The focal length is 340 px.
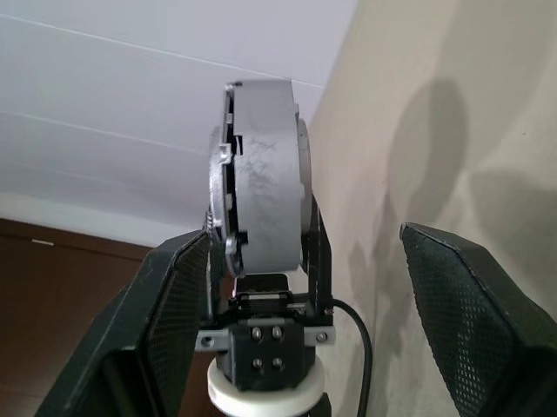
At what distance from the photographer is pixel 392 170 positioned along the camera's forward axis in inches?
10.45

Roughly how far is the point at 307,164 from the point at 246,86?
0.04 metres

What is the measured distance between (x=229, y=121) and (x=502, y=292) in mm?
96

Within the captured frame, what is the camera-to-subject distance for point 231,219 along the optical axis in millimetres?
117

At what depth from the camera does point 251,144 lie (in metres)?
0.12

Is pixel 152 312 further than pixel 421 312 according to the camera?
No

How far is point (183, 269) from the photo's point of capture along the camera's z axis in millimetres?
77

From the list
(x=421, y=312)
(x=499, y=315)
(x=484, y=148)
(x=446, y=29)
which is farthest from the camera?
(x=446, y=29)

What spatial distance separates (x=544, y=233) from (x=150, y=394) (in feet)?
0.43

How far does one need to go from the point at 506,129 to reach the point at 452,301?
10.9cm

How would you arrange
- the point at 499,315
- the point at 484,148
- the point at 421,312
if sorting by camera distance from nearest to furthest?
the point at 499,315, the point at 421,312, the point at 484,148

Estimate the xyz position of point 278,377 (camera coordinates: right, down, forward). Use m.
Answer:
(0.002, 0.087, 0.176)

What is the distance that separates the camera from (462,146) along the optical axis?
0.18 metres

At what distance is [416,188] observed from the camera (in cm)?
22.2

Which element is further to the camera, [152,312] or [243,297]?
[243,297]

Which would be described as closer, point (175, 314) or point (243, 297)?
point (175, 314)

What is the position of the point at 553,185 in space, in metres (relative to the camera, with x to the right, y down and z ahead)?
(0.095, -0.008, 0.116)

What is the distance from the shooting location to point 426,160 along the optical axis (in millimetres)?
216

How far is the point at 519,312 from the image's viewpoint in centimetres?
6.0

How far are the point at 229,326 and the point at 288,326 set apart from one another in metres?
0.03

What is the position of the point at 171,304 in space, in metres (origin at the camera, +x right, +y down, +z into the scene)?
(-0.021, 0.019, 0.069)

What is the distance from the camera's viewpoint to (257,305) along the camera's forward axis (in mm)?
182

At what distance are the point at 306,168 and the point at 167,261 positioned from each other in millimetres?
60
